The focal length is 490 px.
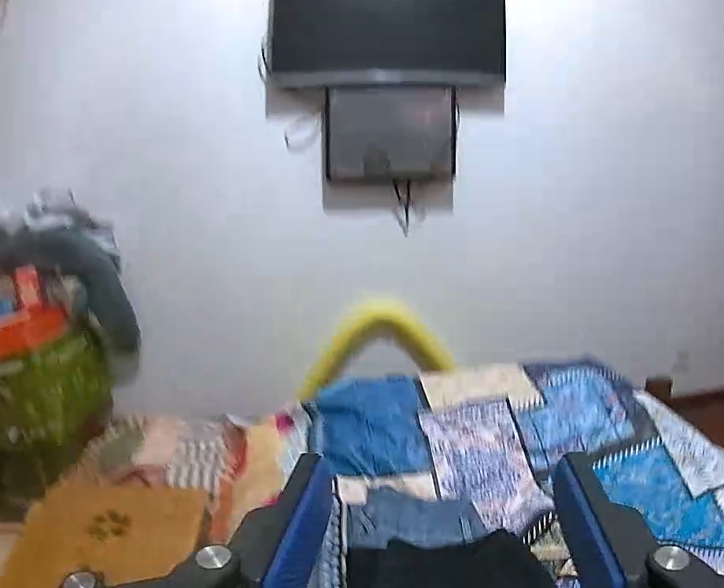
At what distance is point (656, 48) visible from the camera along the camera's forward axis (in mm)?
1404

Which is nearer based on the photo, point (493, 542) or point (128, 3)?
point (493, 542)

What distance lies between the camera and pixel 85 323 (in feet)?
4.567

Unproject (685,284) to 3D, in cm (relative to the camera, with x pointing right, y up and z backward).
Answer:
(127.9, 6.8, -163.1)

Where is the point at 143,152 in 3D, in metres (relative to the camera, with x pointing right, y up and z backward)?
(-0.721, 0.465, -1.425)

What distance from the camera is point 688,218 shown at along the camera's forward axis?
1568 millimetres

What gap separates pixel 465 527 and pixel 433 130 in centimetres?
114.0

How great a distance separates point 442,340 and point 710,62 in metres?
1.574

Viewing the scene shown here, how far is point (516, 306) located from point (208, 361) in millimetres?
1072

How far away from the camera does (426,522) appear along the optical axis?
61.4 centimetres

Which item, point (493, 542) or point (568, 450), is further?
point (568, 450)

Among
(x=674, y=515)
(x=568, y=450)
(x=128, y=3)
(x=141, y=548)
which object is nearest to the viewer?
(x=674, y=515)

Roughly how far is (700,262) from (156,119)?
207.9cm

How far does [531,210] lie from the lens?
60.51 inches

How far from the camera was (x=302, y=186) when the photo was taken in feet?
4.876

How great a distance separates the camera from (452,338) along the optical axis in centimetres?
162.7

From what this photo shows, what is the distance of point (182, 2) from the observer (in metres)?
1.315

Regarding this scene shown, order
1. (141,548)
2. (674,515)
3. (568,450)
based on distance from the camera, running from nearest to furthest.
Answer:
1. (674,515)
2. (141,548)
3. (568,450)

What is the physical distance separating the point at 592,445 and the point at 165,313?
135.4 cm

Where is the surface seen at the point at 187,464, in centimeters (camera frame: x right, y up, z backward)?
(-35.6, -32.3, -87.8)

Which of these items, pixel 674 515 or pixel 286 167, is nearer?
pixel 674 515

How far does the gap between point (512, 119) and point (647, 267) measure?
0.765m

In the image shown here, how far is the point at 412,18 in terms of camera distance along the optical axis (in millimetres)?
1307
